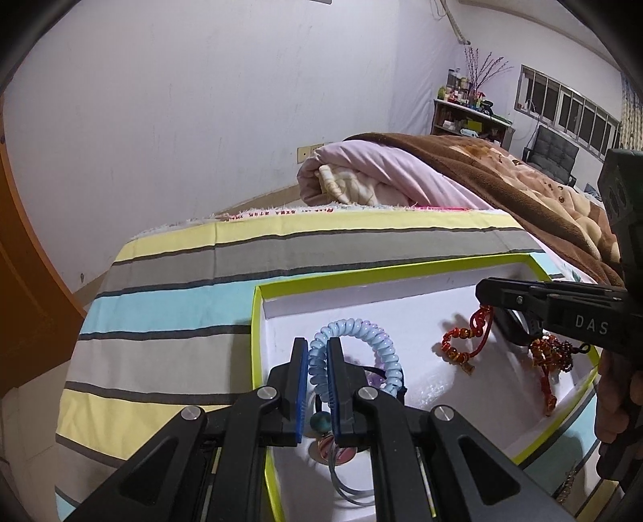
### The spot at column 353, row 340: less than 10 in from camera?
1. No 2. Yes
2. Yes

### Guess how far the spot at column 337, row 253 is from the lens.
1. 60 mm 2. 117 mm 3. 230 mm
3. 230 mm

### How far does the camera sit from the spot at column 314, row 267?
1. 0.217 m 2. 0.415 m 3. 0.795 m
1. 0.217 m

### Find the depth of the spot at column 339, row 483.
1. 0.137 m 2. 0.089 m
2. 0.089 m

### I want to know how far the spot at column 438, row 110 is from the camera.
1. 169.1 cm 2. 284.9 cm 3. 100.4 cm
1. 169.1 cm

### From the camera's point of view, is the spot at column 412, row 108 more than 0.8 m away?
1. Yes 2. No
1. Yes

